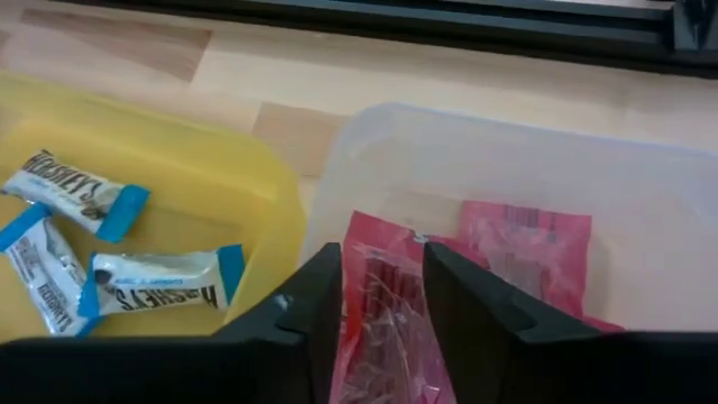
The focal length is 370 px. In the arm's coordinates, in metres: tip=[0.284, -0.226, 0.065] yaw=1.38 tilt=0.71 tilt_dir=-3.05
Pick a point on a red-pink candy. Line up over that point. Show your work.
Red-pink candy: at (386, 253)
Going straight down, the gripper lands at: (400, 271)
Error right in the image: about -0.004 m
Error up in the image: about 0.006 m
Image right, in the arm's axes = (cos(yaw), sin(yaw)) = (cos(1.38), sin(1.38)) = (0.190, 0.982)
Image up, in the arm's axes = (-sin(yaw), cos(yaw)) = (-0.982, 0.190)
Move = error right * image right + error up * image up = -0.004 * (0.190, 0.982) + 0.006 * (-0.982, 0.190) = (-0.007, -0.003) m
New position = tip + move = (0.284, -0.226) + (-0.007, -0.003) = (0.277, -0.229) m
Distance to move = sqrt((-0.007)^2 + (-0.003)^2) = 0.008 m
Lined up before the move (within 0.02 m)? 0.008 < 0.02, so yes
